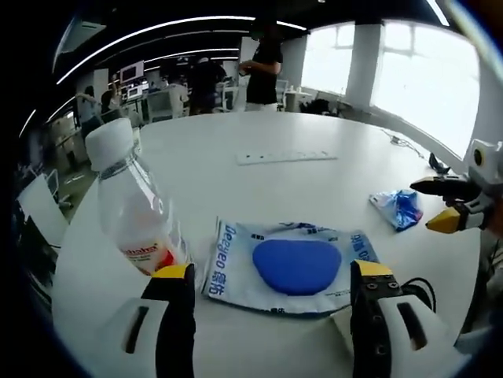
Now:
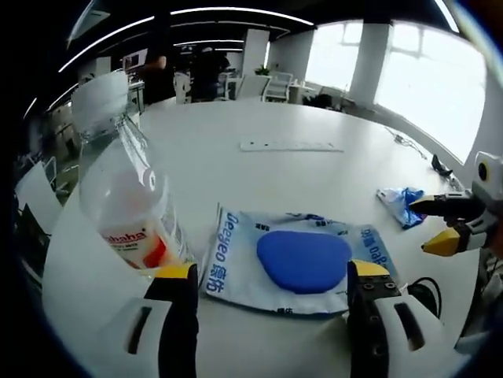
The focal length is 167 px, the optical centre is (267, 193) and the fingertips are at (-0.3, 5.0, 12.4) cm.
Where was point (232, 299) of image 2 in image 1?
[231, 300]
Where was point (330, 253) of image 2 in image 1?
[321, 259]
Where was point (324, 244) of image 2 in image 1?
[316, 250]
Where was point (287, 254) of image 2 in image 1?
[280, 261]
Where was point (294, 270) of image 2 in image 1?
[286, 274]
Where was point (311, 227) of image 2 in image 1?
[303, 235]
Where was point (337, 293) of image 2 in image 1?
[327, 294]
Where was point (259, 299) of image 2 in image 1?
[255, 301]
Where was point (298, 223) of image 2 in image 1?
[291, 231]
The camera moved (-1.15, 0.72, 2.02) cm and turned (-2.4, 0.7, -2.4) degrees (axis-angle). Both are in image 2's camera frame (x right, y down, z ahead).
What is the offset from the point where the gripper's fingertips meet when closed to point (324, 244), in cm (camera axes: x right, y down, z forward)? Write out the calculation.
Match in image 1: (316, 250)
Lens distortion: too large to triangulate
Depth by eye ~ 18.1 cm
Right of the camera ~ 6.8 cm
Down from the camera ~ 6.0 cm
From the fingertips = (right, down, depth) - fingertips = (6.8, 6.0, 18.1) - (-0.3, 5.0, 12.4) = (7.1, 1.0, 5.7) cm
Between the fingers? no
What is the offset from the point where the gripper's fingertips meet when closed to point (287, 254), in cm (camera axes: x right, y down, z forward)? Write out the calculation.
Match in image 1: (280, 261)
Lens distortion: small
With the camera's turn undone = (280, 261) rotated by (2.4, -0.7, 2.4) degrees = (275, 253)
Shift in x = 275 - 287 = -12 px
Pixels from centre = 275 - 267 = 8 px
Depth = (focal length * move right - pixels from centre * move ahead) / shift = (167 * (-1.15) - 8 * 2.02) / (-12) = (-192.05 - 16.16) / (-12) = -208.21 / (-12) = 17.4 cm
Right of the camera ~ 2.2 cm
Down from the camera ~ 6.7 cm
From the fingertips = (right, down, depth) - fingertips = (2.2, 6.7, 17.4) - (-0.3, 5.0, 12.4) = (2.5, 1.7, 5.0) cm
Between the fingers? no
